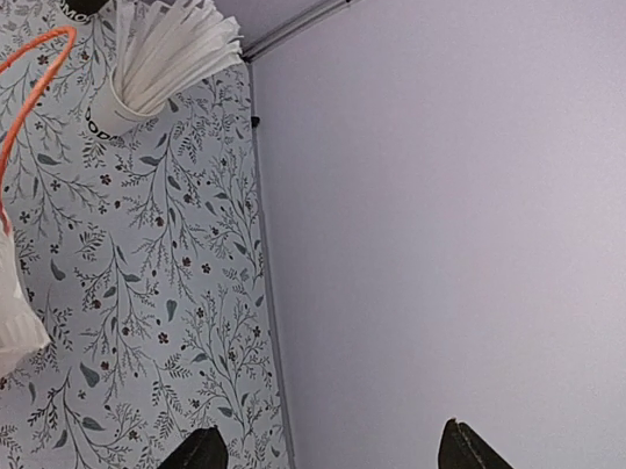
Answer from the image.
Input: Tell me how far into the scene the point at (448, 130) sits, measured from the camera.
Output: 60.2 centimetres
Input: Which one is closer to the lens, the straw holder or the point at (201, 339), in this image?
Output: the straw holder
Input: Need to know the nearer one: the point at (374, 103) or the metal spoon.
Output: not in the image
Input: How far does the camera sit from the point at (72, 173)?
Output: 45.8 centimetres
